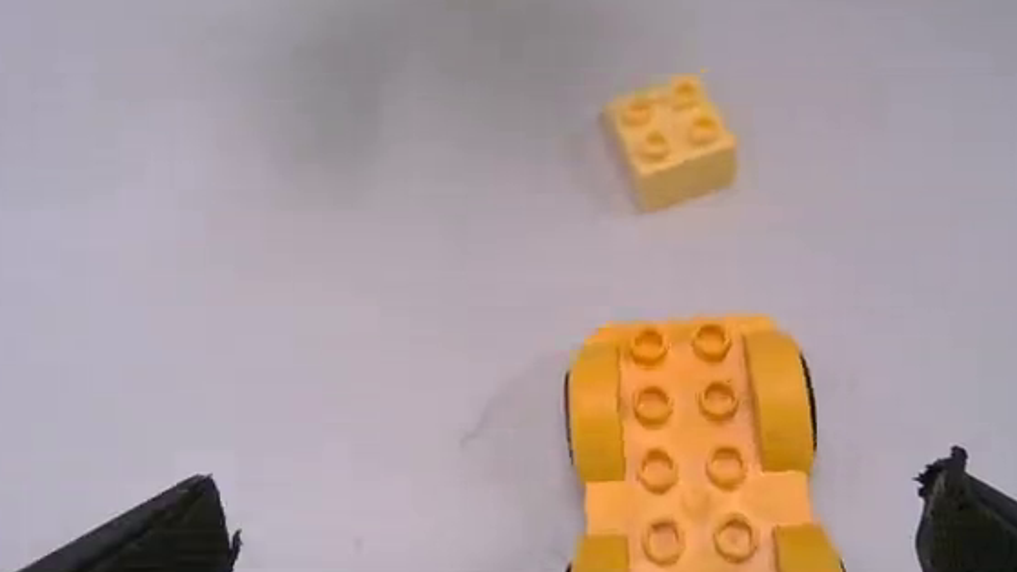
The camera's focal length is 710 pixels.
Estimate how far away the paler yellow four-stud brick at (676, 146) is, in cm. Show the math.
True size ≈ 3.9 cm
Edge pixels: (653, 88), (697, 196)
Size in the image = √((697 - 653)² + (196 - 88)²) = 117 px
Depth = focal length × true size / size in the image = 710 × 3.9 / 117 = 23.7 cm
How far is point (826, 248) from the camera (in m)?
0.216
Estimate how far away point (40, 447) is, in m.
0.220
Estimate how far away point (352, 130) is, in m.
0.278
